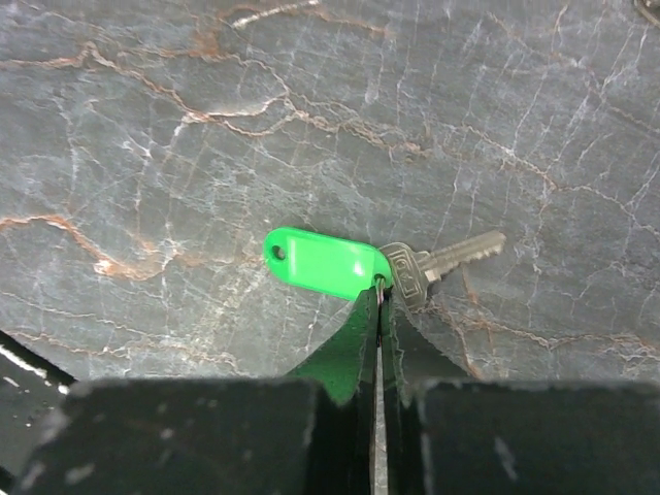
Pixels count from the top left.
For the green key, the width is 2.0 centimetres.
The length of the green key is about 4.8 centimetres.
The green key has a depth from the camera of 15.6 centimetres.
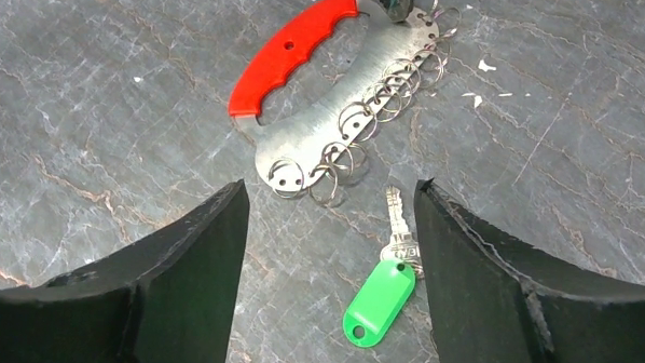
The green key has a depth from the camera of 23.8 centimetres.
